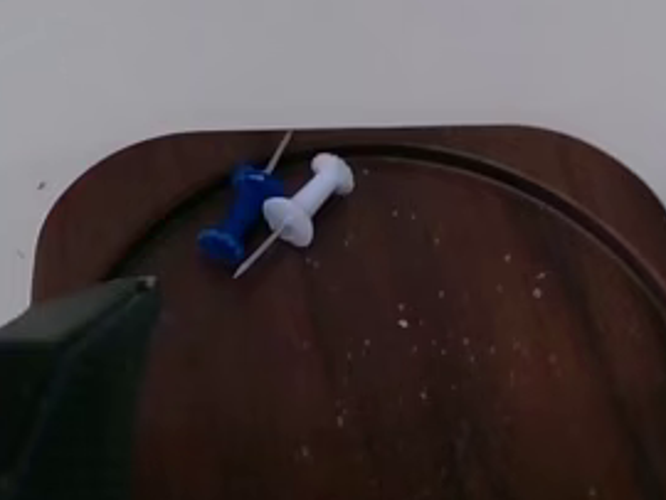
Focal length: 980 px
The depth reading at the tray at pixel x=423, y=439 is 135 millimetres.
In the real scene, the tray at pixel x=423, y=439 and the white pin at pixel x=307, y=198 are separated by 41 millimetres, point to point.
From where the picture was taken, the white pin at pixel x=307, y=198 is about 150 millimetres away.
